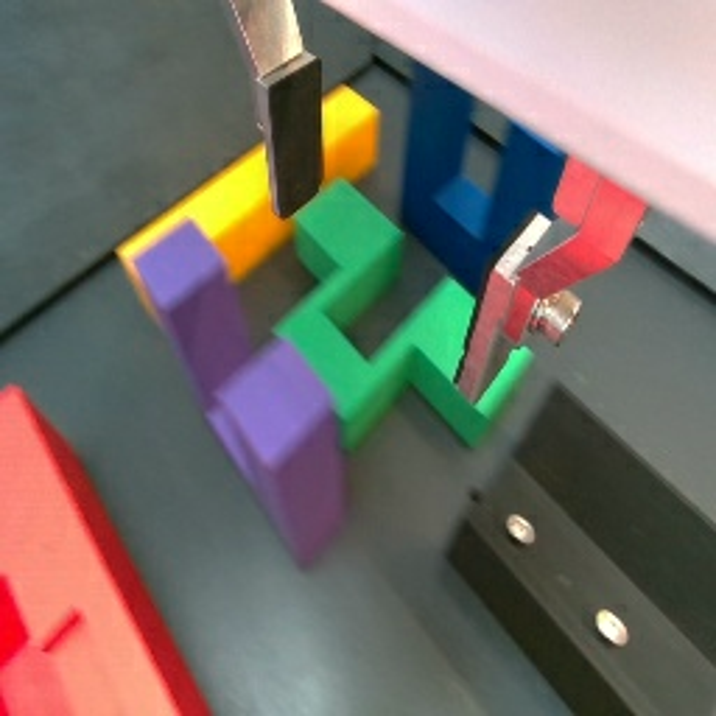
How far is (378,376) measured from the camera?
0.24 m

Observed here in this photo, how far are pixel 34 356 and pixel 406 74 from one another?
34.9cm

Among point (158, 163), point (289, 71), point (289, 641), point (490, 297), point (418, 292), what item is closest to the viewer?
point (490, 297)

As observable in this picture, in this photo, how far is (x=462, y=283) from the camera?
0.31 metres

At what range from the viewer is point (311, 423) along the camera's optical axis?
0.15 metres

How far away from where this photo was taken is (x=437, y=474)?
24.8 cm

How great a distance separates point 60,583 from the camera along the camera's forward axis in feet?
0.57

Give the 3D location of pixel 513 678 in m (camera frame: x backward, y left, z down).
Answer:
(-0.205, -0.077, 0.112)

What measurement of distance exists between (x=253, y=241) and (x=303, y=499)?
172 millimetres

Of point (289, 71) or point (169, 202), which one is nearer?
point (289, 71)

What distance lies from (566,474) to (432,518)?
0.07m

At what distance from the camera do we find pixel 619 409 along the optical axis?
265 mm

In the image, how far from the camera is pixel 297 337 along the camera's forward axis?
252 millimetres

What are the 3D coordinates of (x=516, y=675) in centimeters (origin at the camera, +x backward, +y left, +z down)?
(-20.5, -7.9, 11.2)

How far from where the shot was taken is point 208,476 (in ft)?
0.81

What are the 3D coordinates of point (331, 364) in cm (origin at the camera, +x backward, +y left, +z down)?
(-24.4, 1.0, 0.2)

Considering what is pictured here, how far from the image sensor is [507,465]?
0.24 m

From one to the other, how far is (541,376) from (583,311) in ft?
0.18

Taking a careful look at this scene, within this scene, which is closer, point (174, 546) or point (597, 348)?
point (174, 546)

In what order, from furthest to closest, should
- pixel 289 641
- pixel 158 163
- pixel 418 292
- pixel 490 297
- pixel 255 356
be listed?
pixel 158 163 > pixel 418 292 > pixel 255 356 > pixel 289 641 > pixel 490 297

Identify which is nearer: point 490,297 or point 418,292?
point 490,297

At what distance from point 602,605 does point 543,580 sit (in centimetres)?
2.8

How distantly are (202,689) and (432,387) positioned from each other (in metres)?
0.17
